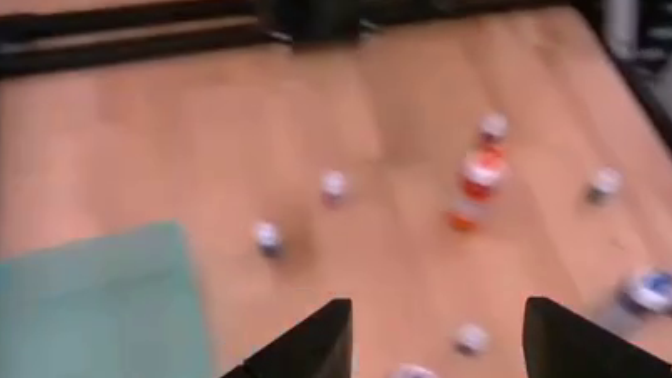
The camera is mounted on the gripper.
Range to the spot at pixel [92, 251]?
46.6 cm.
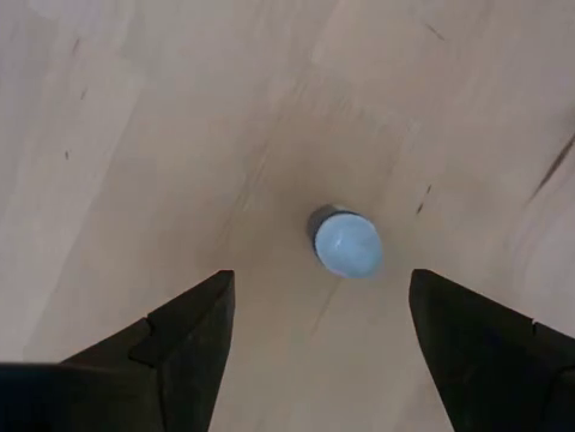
Range to the spot at pixel [52, 277]?
13.3 cm.
